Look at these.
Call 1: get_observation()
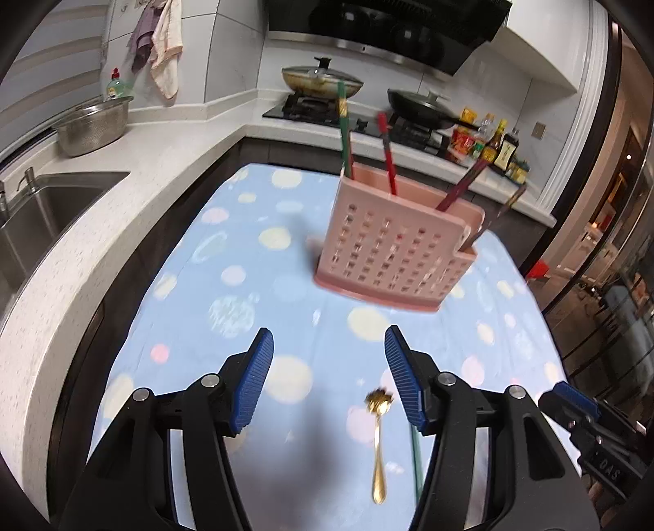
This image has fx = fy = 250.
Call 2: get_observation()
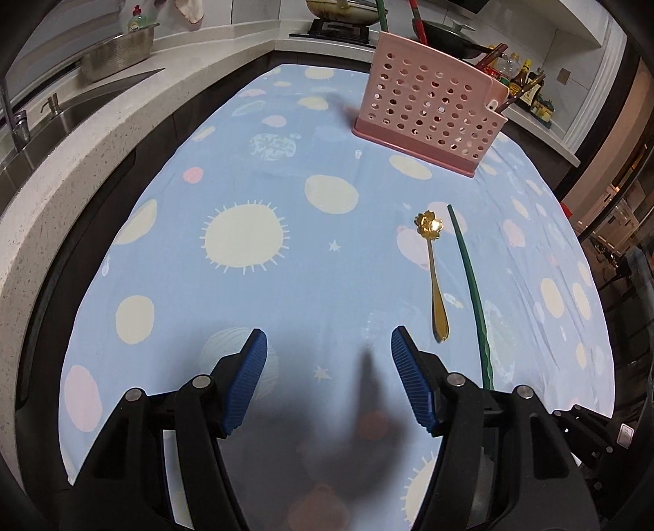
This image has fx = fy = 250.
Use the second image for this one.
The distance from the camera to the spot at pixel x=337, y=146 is 0.266 m.
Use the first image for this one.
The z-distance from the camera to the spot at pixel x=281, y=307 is 0.280 m.
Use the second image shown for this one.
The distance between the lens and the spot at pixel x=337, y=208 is 0.210 m.
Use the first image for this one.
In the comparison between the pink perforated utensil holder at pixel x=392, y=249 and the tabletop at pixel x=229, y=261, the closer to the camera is the pink perforated utensil holder.
